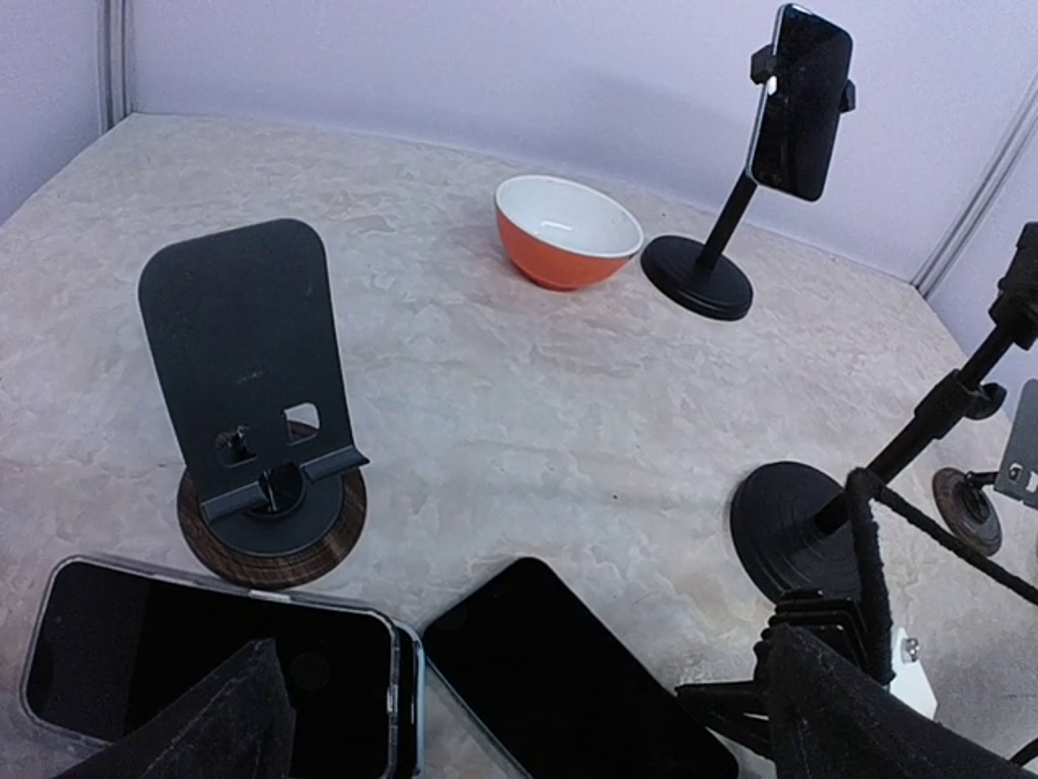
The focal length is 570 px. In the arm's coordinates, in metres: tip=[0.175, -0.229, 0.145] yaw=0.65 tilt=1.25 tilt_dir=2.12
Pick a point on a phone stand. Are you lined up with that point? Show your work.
Phone stand: at (235, 301)
Going straight down, the gripper lands at: (428, 763)
Gap right in the image ≈ -0.092 m
Gap up in the image ≈ 0.114 m
Image right, in the arm's axes = (cos(yaw), sin(yaw)) = (cos(0.65), sin(0.65)) = (0.796, 0.605)
Image up, in the arm's axes = (-sin(yaw), cos(yaw)) = (-0.605, 0.796)
Move = gap right × image right + gap up × image up = -0.092 × (0.796, 0.605) + 0.114 × (-0.605, 0.796) = (-0.142, 0.035) m
Goal = tip + move = (0.175, -0.229) + (-0.142, 0.035) = (0.033, -0.194) m
Distance to move = √((-0.142)² + 0.035²) = 0.146 m
Lined up (within 0.02 m)? 0.146 ≥ 0.02, so no
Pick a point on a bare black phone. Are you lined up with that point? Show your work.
Bare black phone: at (553, 685)
Going straight down, the gripper lands at: (428, 763)
Gap right in the image ≈ 0.051 m
Gap up in the image ≈ 0.036 m
Image right, in the arm's axes = (cos(yaw), sin(yaw)) = (cos(0.65), sin(0.65)) = (0.796, 0.605)
Image up, in the arm's axes = (-sin(yaw), cos(yaw)) = (-0.605, 0.796)
Move = gap right × image right + gap up × image up = 0.051 × (0.796, 0.605) + 0.036 × (-0.605, 0.796) = (0.019, 0.060) m
Goal = tip + move = (0.175, -0.229) + (0.019, 0.060) = (0.194, -0.169) m
Distance to move = √(0.019² + 0.060²) = 0.063 m
Lined up (within 0.02 m)? 0.063 ≥ 0.02, so no
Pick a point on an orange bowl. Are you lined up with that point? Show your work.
Orange bowl: at (553, 206)
Going straight down, the gripper lands at: (428, 763)
Gap right in the image ≈ 0.059 m
Gap up in the image ≈ 0.398 m
Image right, in the arm's axes = (cos(yaw), sin(yaw)) = (cos(0.65), sin(0.65)) = (0.796, 0.605)
Image up, in the arm's axes = (-sin(yaw), cos(yaw)) = (-0.605, 0.796)
Move = gap right × image right + gap up × image up = 0.059 × (0.796, 0.605) + 0.398 × (-0.605, 0.796) = (-0.194, 0.353) m
Goal = tip + move = (0.175, -0.229) + (-0.194, 0.353) = (-0.019, 0.124) m
Distance to move = √((-0.194)² + 0.353²) = 0.403 m
Lined up (within 0.02 m)? 0.403 ≥ 0.02, so no
